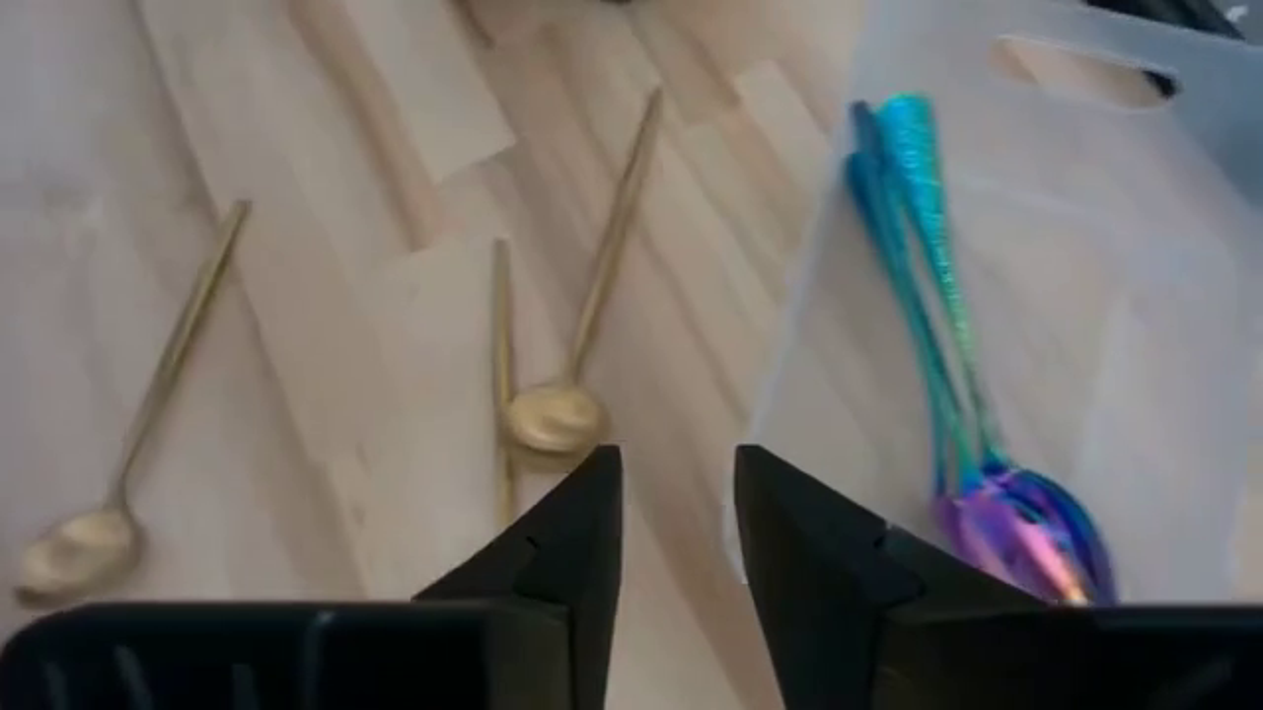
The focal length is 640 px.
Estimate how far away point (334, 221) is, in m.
0.28
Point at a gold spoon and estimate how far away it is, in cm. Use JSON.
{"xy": [85, 553], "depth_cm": 23.9}
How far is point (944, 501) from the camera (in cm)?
22.2
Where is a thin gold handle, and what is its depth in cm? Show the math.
Pixel: (212, 269)
Opposite edges: (111, 503), (239, 202)
Apparent span = √((239 − 111)² + (503 − 202)²) = 327 px
Actual span ≈ 13.7 cm
Distance = focal length × actual span / apparent span = 640 × 13.7 / 327 = 26.8 cm
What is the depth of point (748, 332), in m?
0.26
